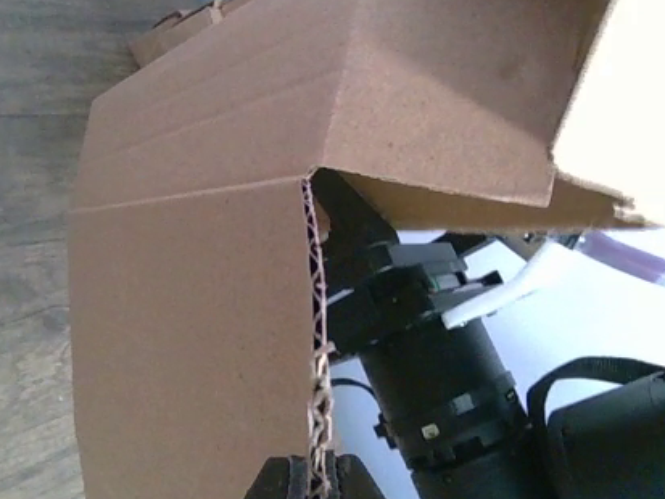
In camera coordinates, pixel [445, 305] has a depth of 24.1 centimeters.
Relative to the camera, pixel [363, 70] sits at a depth of 11.0 centimeters.
In camera coordinates, pixel [256, 300] has a depth of 11.8 centimeters.
Ranking pixel [453, 334] and pixel [223, 412] by depth, the farther comes out as pixel [453, 334].
The camera sees pixel [540, 362] at a depth of 55.1 centimeters.
Measured from the camera, pixel [95, 42] is 47.0 centimeters away.
